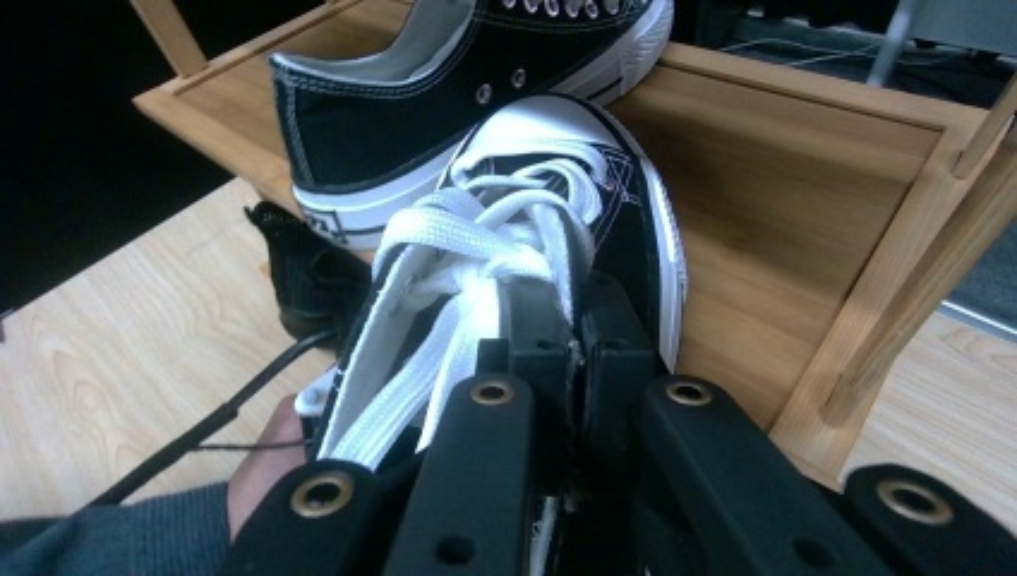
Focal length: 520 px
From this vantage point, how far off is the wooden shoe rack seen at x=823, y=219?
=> 212 millimeters
